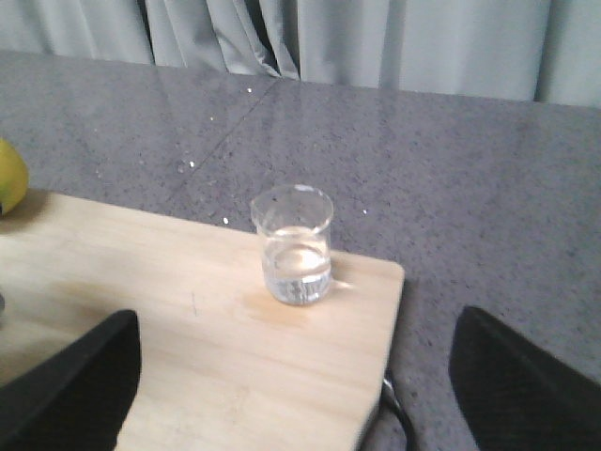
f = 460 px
Input: Need depth of the lemon from the camera. Give it in m. Leave out the unit.
Output: 0.357
Input: Estimate how far the lemon sits to the left or right of the gripper tips. Give it in m.
Output: 0.221 to the left
